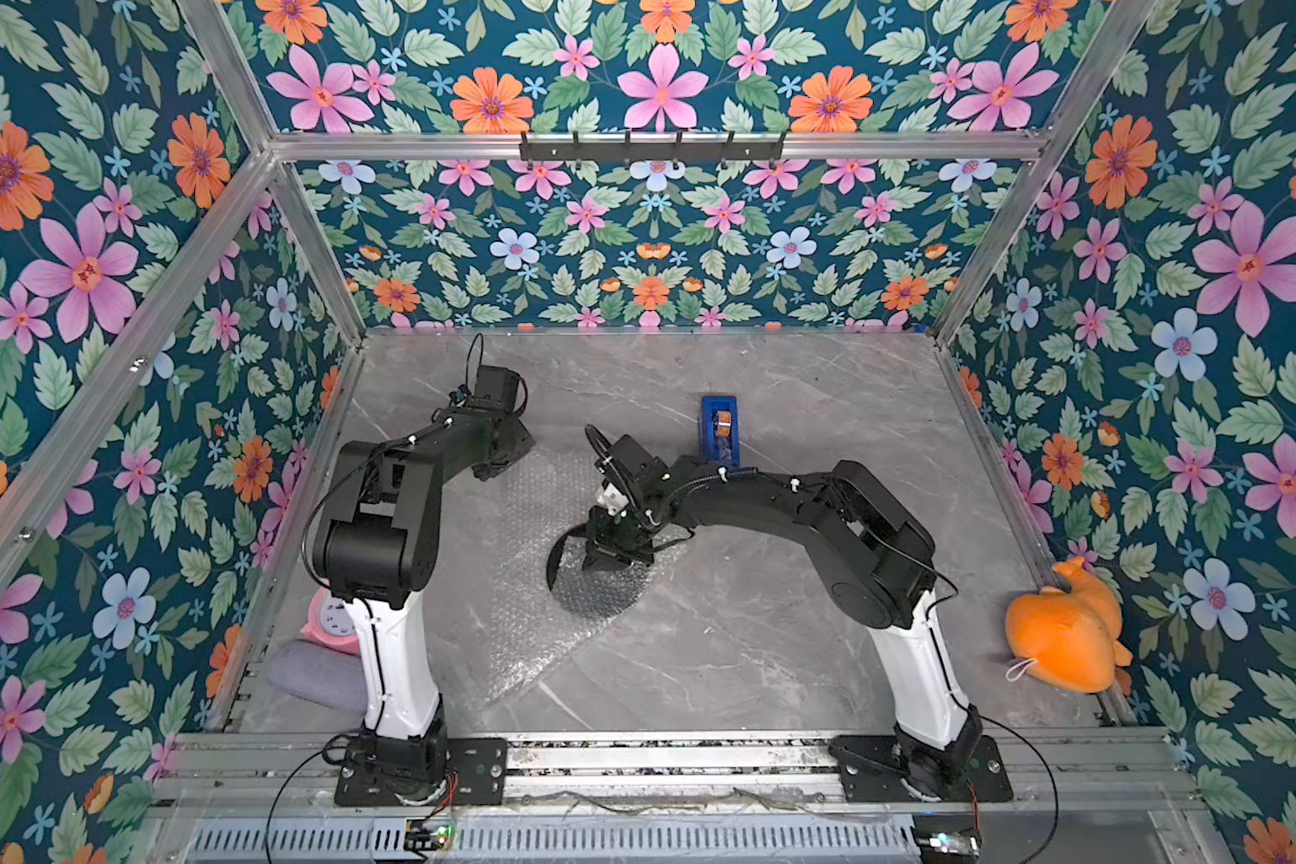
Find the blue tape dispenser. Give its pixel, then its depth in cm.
(720, 413), 101.6 cm
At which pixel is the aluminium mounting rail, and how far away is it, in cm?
(638, 770), 76.2 cm
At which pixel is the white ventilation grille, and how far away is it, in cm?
(300, 836), 71.4 cm
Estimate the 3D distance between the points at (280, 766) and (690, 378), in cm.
83.3
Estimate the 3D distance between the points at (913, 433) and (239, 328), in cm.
110.5
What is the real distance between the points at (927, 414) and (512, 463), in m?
0.736
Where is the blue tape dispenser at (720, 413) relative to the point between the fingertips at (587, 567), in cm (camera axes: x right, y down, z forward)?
21.3, -22.5, 9.8
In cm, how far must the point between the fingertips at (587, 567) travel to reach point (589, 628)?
9.9
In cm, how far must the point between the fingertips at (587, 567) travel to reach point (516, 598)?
11.0
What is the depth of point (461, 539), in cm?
95.2
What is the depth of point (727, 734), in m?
0.780
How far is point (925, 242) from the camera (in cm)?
110.9
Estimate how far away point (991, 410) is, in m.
1.128
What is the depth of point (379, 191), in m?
1.026
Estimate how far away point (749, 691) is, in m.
0.815
